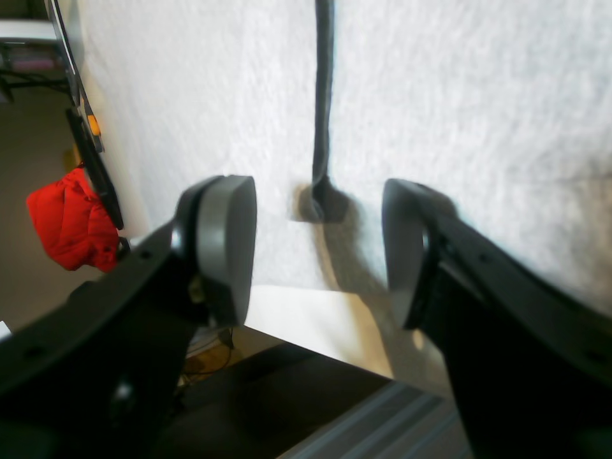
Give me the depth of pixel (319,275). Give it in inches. 6.6
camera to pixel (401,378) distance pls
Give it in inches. 5.4
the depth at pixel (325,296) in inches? 6.6
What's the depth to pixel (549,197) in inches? 3.0
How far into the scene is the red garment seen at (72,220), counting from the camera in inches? 72.3
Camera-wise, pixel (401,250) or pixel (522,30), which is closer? pixel (522,30)
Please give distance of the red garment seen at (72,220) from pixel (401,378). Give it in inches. 83.0
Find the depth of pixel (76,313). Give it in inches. 2.5
